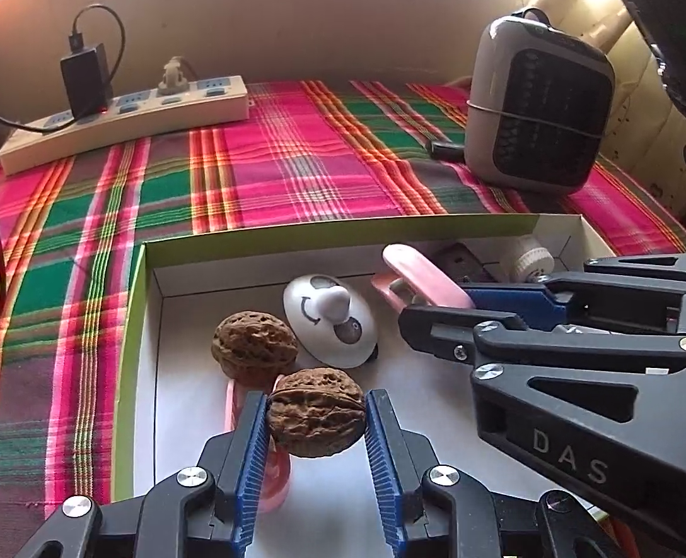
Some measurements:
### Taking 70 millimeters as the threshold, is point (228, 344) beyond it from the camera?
yes

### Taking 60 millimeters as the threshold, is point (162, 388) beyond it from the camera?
yes

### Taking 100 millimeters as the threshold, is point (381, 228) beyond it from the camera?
yes

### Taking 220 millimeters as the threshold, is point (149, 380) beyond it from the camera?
no

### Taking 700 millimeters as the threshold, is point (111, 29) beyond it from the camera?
no

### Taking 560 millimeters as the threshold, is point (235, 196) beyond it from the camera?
no

